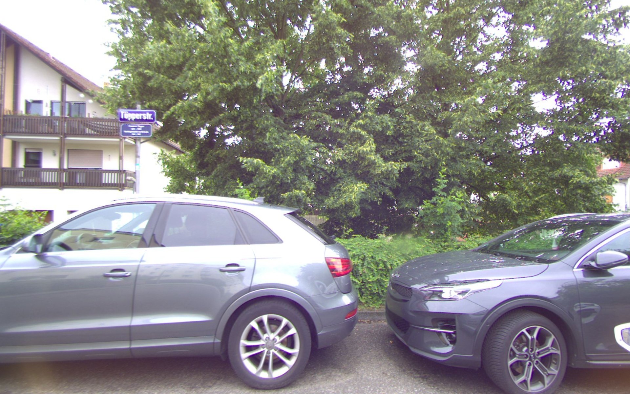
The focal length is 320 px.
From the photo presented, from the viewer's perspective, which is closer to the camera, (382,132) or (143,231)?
(143,231)

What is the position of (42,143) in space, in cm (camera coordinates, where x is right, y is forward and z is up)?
(-1622, 1907, 316)

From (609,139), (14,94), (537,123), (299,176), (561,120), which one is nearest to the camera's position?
(299,176)

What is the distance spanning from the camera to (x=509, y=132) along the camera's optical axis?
29.3 ft

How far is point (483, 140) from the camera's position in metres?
7.35

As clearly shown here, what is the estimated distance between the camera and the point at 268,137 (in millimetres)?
6562

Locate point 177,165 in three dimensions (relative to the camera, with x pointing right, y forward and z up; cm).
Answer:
(-463, 1069, 108)

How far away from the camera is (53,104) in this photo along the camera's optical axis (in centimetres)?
1975

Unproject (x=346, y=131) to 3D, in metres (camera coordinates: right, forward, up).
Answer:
(0.62, 6.95, 1.41)

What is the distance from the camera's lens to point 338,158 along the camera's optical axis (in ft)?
21.1

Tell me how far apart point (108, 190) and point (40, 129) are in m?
4.70

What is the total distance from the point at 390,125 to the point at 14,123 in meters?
21.0

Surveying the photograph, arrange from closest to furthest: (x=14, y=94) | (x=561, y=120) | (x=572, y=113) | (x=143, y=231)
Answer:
(x=143, y=231)
(x=561, y=120)
(x=572, y=113)
(x=14, y=94)

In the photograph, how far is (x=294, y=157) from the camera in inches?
223

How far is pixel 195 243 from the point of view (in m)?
3.73

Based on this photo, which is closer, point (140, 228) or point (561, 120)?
point (140, 228)

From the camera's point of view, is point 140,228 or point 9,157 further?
point 9,157

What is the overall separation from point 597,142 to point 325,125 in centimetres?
585

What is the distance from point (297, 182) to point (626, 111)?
7809 millimetres

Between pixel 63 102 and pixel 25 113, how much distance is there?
3174 mm

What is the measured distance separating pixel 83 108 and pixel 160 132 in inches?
593

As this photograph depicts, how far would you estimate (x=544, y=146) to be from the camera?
7400 mm

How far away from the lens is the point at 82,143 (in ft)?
63.3
